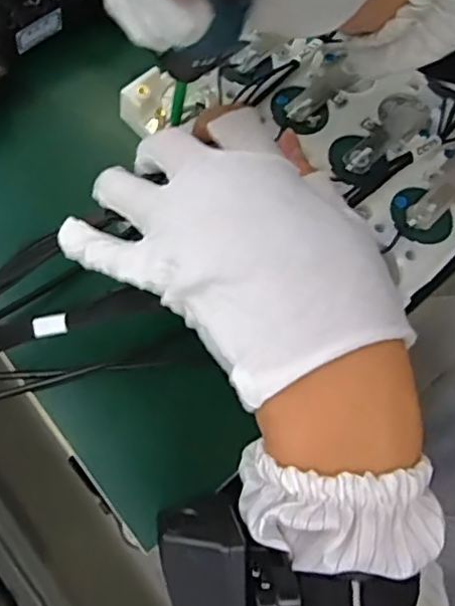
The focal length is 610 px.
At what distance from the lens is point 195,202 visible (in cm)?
25.6

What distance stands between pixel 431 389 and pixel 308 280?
0.299 metres

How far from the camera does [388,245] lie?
1.048 feet

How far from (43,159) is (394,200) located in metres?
0.291

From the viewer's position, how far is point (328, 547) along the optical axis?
9.07 inches

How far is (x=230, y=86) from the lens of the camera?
1.084ft

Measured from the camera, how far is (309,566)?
0.780 feet

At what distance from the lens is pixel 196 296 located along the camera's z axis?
0.842ft

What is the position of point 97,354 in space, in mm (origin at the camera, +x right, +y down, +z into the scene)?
(-93, 33, 422)

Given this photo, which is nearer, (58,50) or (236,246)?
(236,246)

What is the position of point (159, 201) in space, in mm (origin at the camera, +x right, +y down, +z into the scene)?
(-32, -47, 268)

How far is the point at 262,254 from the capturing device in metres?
0.242

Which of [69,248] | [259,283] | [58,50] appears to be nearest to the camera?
[259,283]

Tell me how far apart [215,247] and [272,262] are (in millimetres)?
23

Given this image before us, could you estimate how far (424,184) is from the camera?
0.333 m

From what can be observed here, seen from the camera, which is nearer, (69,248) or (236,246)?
(236,246)

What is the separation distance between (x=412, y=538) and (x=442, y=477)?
0.613 ft

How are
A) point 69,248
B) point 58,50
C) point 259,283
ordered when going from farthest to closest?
1. point 58,50
2. point 69,248
3. point 259,283

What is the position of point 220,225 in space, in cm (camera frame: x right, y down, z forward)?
(-0.4, -3.3, 24.8)

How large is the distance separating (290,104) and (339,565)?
22.4 cm

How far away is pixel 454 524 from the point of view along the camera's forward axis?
1.347 ft
